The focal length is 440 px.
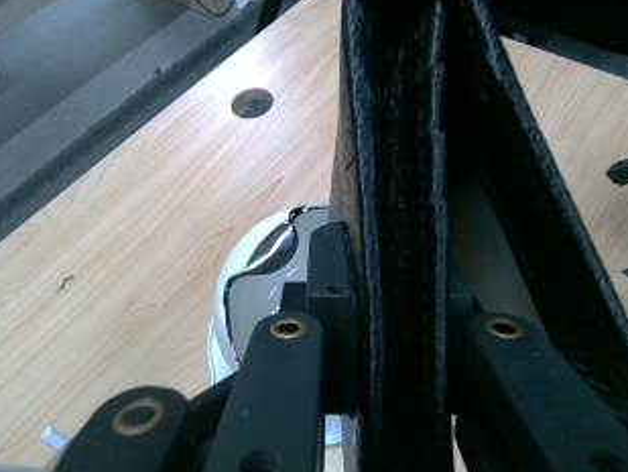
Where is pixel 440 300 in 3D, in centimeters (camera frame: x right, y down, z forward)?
(2.1, 1.1, 7.2)

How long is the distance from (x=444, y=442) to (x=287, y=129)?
43.5 cm

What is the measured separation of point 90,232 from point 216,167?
13.9 cm

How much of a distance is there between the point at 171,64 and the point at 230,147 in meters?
1.154

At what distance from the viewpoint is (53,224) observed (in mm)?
452

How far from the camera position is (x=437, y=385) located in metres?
0.072

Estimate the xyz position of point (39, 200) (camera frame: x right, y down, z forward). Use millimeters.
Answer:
(-761, -99, 1235)

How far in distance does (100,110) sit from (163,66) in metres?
0.251

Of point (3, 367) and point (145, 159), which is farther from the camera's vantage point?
point (145, 159)

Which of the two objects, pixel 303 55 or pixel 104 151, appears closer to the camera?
pixel 303 55

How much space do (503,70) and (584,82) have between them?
0.476 metres

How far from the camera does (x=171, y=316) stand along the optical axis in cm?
38.3

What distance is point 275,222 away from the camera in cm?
28.0

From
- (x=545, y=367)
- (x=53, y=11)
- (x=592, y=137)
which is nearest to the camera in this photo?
(x=545, y=367)

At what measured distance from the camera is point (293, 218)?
28.1cm

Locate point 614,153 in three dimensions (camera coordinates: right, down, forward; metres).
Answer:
(0.287, -0.078, 0.410)

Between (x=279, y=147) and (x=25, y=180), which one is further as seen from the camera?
(x=25, y=180)

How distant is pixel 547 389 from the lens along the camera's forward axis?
5.8cm

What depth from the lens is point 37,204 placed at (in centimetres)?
122.8

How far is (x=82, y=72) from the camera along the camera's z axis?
4.902ft

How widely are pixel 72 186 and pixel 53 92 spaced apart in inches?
48.18

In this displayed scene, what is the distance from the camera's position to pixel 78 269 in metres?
0.421

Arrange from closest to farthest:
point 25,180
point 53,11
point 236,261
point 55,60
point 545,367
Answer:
1. point 545,367
2. point 236,261
3. point 25,180
4. point 55,60
5. point 53,11
